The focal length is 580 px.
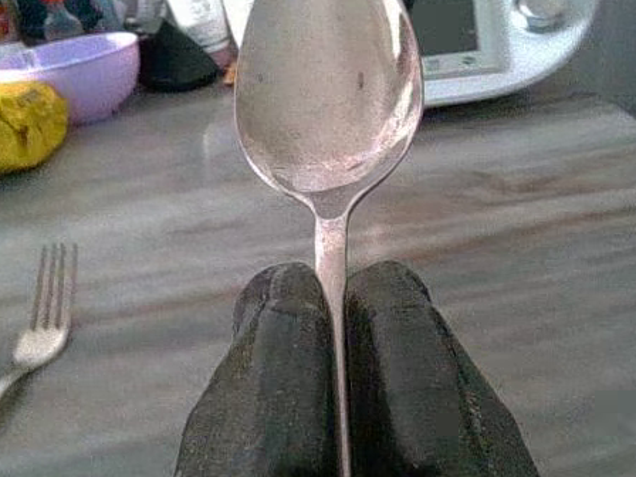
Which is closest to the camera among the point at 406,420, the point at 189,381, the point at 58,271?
the point at 406,420

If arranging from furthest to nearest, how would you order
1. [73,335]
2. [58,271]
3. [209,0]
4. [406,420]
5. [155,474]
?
1. [209,0]
2. [58,271]
3. [73,335]
4. [155,474]
5. [406,420]

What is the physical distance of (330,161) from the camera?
127mm

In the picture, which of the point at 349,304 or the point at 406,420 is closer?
the point at 406,420

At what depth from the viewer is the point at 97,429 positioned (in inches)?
7.77

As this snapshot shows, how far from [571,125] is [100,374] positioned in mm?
331

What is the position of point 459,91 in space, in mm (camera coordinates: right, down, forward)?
(97, -102, 406)

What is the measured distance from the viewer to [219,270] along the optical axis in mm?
281

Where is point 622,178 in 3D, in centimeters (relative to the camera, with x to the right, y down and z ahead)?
(16.5, -3.3, 31.7)

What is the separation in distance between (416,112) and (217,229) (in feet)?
0.68

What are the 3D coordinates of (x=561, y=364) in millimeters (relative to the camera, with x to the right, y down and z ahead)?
(85, 44, 201)

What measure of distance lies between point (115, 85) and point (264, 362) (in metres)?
0.53

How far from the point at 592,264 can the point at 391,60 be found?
0.17 m

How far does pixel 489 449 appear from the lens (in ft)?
0.20

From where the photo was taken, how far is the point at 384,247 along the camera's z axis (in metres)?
0.28

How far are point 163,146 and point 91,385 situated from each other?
269 mm

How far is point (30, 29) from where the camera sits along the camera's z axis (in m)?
0.61

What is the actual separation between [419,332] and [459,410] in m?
0.01

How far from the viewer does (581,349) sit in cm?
20.6

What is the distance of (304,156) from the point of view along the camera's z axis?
12.8 cm

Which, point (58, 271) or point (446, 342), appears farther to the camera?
point (58, 271)

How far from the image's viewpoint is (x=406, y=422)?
6.1cm

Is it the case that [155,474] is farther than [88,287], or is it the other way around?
[88,287]
